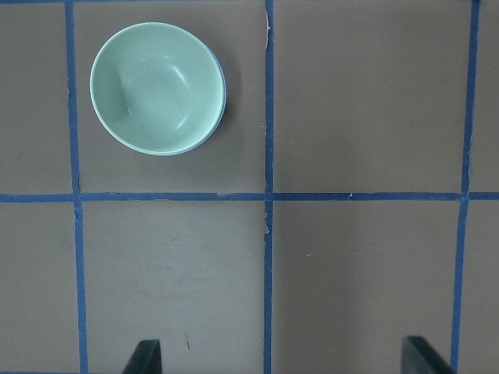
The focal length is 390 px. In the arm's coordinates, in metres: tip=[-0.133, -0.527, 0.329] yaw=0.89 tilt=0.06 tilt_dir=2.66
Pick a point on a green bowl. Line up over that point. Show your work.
Green bowl: at (156, 85)
Going straight down, the gripper lands at: (263, 237)
Error right in the picture ≈ -0.123 m
Error up in the picture ≈ 0.185 m
Picture right, in the arm's axes = (cos(yaw), sin(yaw)) = (cos(0.89), sin(0.89)) = (0.629, 0.777)
Picture up, in the arm's axes = (-sin(yaw), cos(yaw)) = (-0.777, 0.629)
Move = error right * picture right + error up * picture up = -0.123 * (0.629, 0.777) + 0.185 * (-0.777, 0.629) = (-0.221, 0.021) m
Goal = tip + move = (-0.133, -0.527) + (-0.221, 0.021) = (-0.354, -0.506) m
Length of the move = sqrt((-0.221)^2 + 0.021^2) = 0.222 m
Lined up before the move (within 0.02 m)? 0.222 >= 0.02, so no
